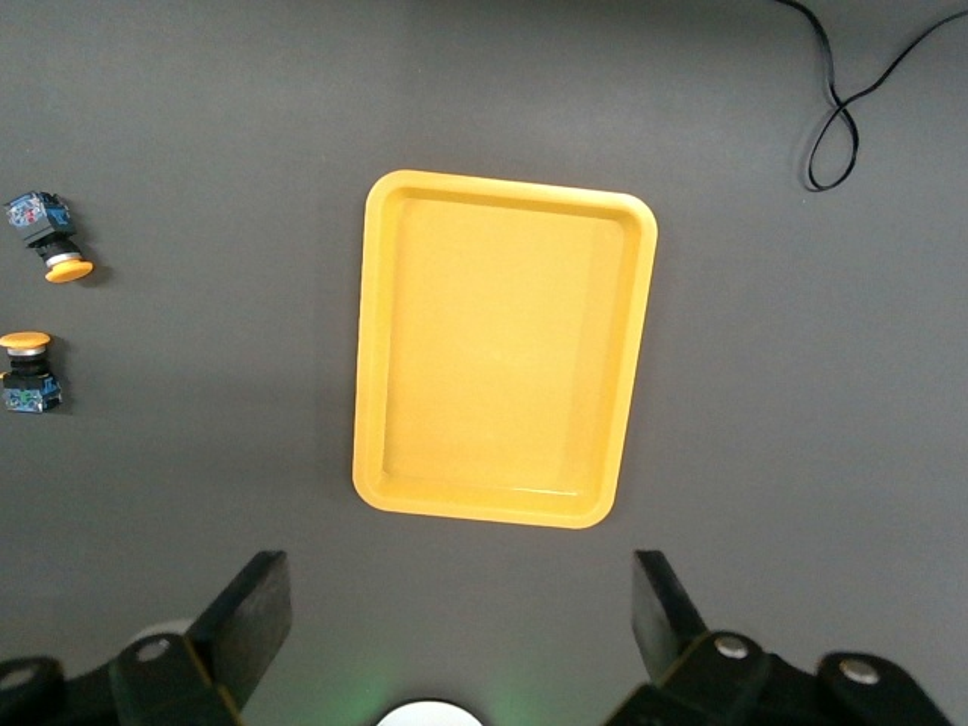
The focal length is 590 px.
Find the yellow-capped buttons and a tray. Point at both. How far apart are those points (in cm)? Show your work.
Yellow-capped buttons: at (27, 371), depth ≈ 57.1 cm
Tray: at (499, 363), depth ≈ 58.4 cm
Gap in the image plane ≈ 46.5 cm
Depth gap = 58.4 − 57.1 = 1.3 cm
Distance = √(gap in the image plane² + depth gap²) = √(46.5² + 1.3²) = 46.5 cm
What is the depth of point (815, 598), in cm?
64.3
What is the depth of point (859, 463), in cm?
60.6
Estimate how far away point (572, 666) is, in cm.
66.8
